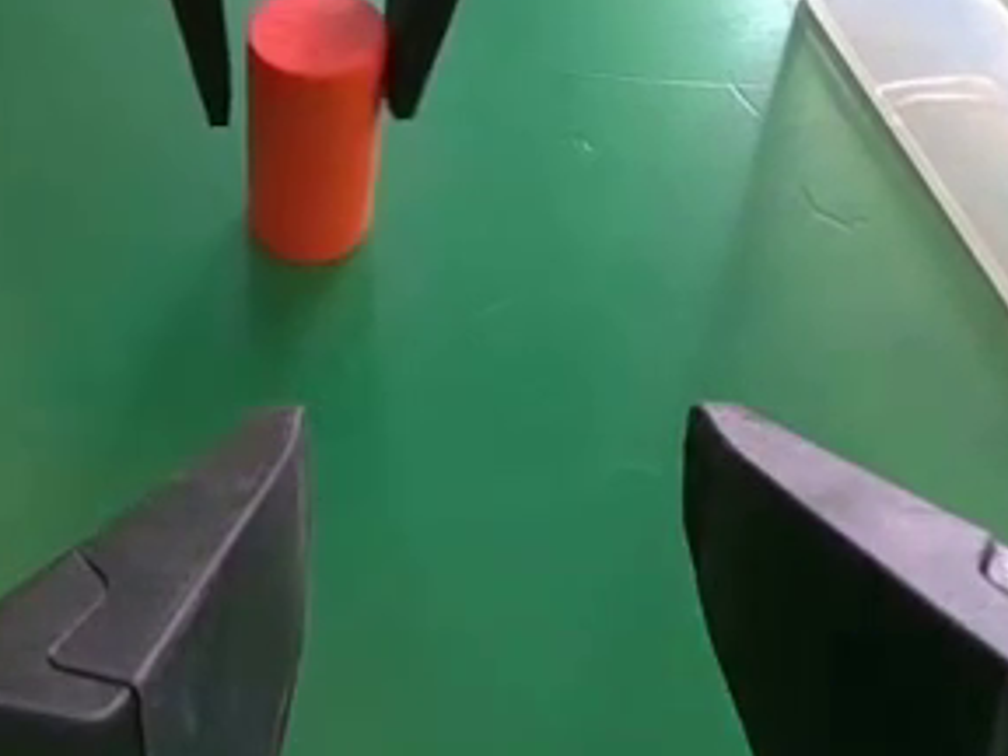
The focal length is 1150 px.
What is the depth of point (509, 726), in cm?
20.9
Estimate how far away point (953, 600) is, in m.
0.066
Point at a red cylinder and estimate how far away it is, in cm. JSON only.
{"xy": [316, 26], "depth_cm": 23.0}
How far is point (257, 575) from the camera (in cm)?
8.2
